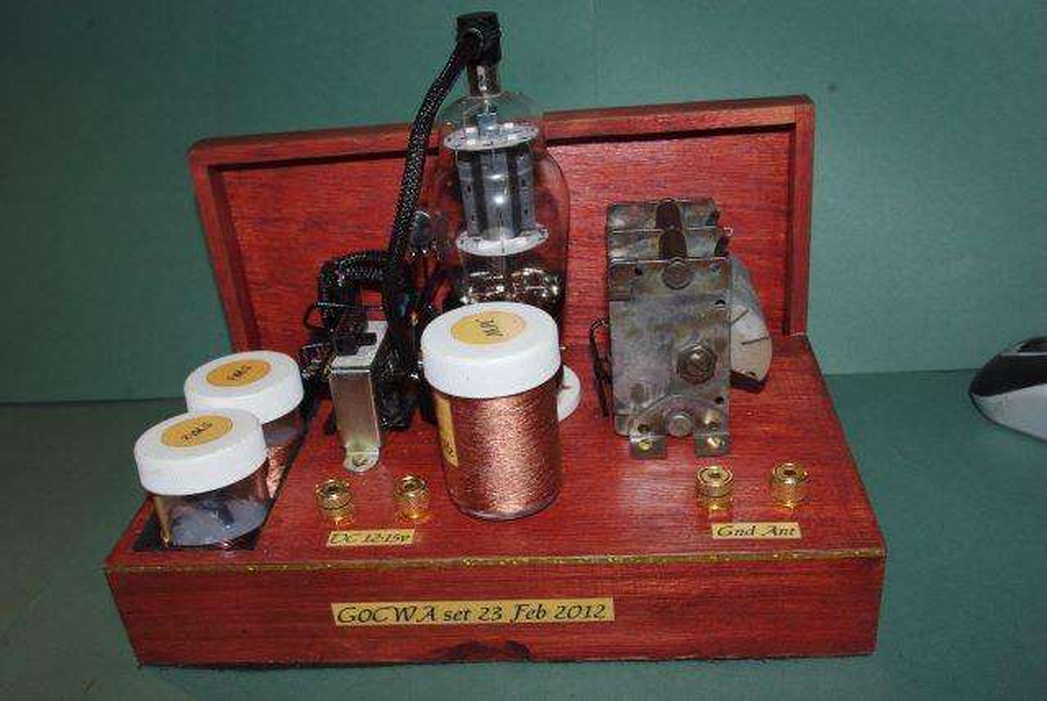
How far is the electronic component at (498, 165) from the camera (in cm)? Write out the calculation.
Opposite edges: (492, 11), (492, 301)
Real span ~ 10.6 cm
Apparent span = 301 - 11 = 290 px
Focal length ~ 990 px
Distance = focal length * real span / apparent span = 990 * 10.6 / 290 = 36.2 cm
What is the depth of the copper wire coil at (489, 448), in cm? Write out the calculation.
Opposite edges: (499, 397), (499, 520)
Real span ~ 4.2 cm
Apparent span = 520 - 397 = 123 px
Distance = focal length * real span / apparent span = 990 * 4.2 / 123 = 33.8 cm
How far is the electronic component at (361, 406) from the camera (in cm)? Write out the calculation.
Opposite edges: (367, 320), (361, 473)
Real span ~ 5.7 cm
Apparent span = sqrt((367 - 361)**2 + (473 - 320)**2) = 153 px
Distance = focal length * real span / apparent span = 990 * 5.7 / 153 = 36.9 cm
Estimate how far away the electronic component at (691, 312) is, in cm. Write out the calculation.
Opposite edges: (702, 199), (702, 456)
Real span ~ 9.4 cm
Apparent span = 456 - 199 = 257 px
Distance = focal length * real span / apparent span = 990 * 9.4 / 257 = 36.2 cm
